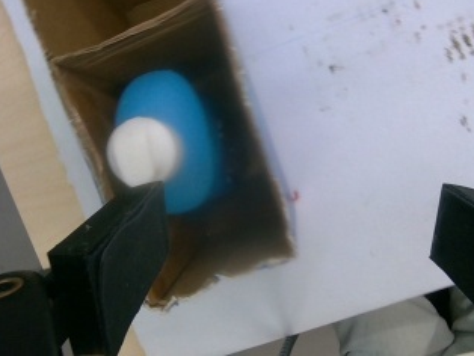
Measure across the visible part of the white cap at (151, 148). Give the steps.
Physical size ≈ 3.3 cm
Opposite edges: (107, 157), (180, 143)
Size in pixels = √((180 − 107)² + (157 − 143)²) = 74 px
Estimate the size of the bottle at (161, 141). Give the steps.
Physical size ≈ 7.8 cm
Opposite edges: (128, 86), (199, 206)
Size in pixels = √((199 − 128)² + (206 − 86)²) = 139 px
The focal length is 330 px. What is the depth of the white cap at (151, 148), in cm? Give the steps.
Distance from the camera = focal length × physical size ÷ size in pixels = 330 × 3.3 ÷ 74 = 14.7 cm
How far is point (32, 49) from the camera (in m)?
0.36
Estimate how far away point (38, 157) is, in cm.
37.4
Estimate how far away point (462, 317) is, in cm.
51.5
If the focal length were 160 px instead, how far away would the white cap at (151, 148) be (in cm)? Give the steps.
Distance from the camera = focal length × physical size ÷ size in pixels = 160 × 3.3 ÷ 74 = 7.1 cm
